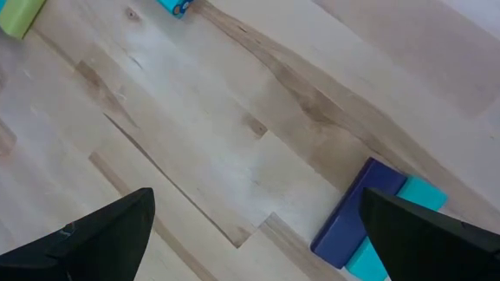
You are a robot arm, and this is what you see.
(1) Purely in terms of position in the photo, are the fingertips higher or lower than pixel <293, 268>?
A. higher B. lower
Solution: A. higher
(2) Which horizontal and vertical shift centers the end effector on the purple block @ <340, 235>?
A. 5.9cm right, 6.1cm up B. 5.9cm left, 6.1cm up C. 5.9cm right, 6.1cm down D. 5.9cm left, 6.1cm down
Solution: C. 5.9cm right, 6.1cm down
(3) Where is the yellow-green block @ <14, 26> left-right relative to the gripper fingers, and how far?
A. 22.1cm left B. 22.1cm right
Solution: A. 22.1cm left
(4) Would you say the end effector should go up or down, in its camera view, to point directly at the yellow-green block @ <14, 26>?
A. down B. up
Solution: B. up
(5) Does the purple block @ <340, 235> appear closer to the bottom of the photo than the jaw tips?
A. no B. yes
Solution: B. yes
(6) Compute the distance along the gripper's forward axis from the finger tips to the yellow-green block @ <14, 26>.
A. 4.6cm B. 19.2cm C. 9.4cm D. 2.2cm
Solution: B. 19.2cm
